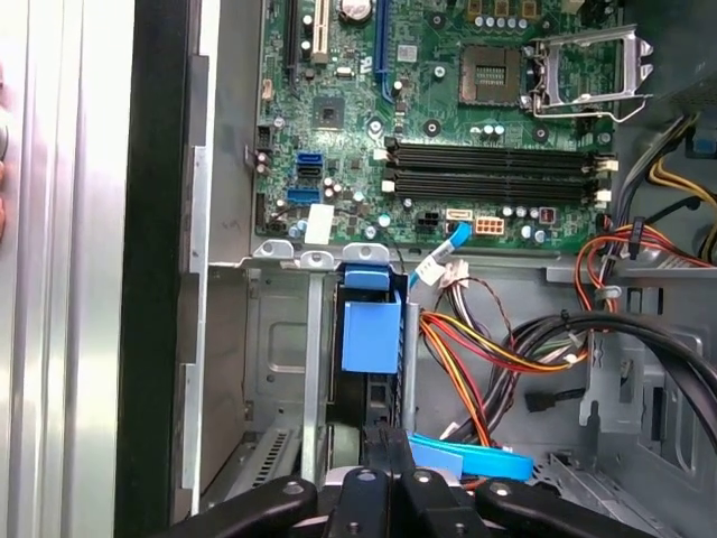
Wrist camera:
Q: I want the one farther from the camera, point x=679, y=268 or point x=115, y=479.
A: Point x=679, y=268, it's more distant.
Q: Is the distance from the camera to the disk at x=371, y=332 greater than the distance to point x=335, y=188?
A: No
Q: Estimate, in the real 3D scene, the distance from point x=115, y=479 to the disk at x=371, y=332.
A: About 10.1 cm.
